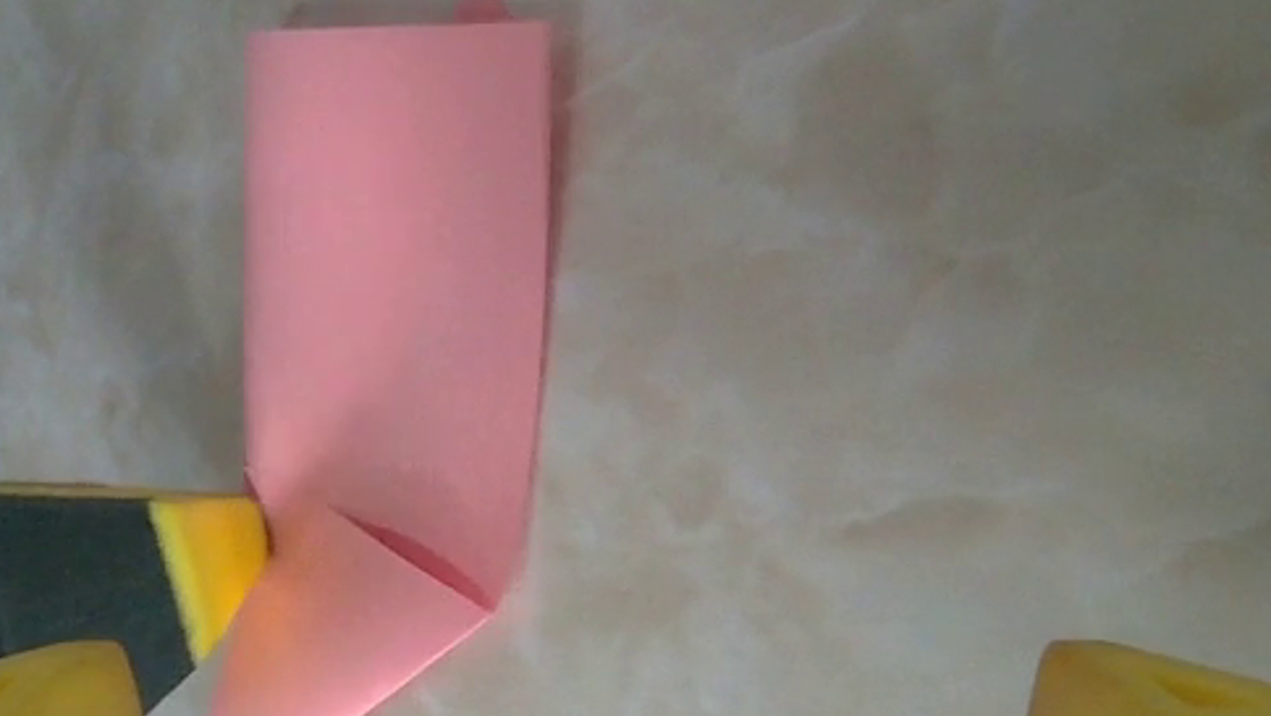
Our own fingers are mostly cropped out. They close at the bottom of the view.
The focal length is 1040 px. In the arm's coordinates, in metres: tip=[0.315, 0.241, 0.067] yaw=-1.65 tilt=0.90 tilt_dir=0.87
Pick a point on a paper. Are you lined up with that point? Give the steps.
Paper: at (397, 268)
Where the gripper would land if lowered straight down: (899, 580)
Offset right in the image ≈ -0.101 m
Offset up in the image ≈ 0.045 m
Image right, in the arm's axes = (cos(yaw), sin(yaw)) = (cos(-1.65), sin(-1.65)) = (-0.079, -0.997)
Image up, in the arm's axes = (-sin(yaw), cos(yaw)) = (0.997, -0.079)
Move = offset right × image right + offset up × image up = -0.101 × (-0.079, -0.997) + 0.045 × (0.997, -0.079) = (0.053, 0.097) m
Target = tip + move = (0.315, 0.241) + (0.053, 0.097) = (0.368, 0.338) m
Distance to move = √(0.053² + 0.097²) = 0.111 m
Lined up (within 0.02 m)? 0.111 ≥ 0.02, so no
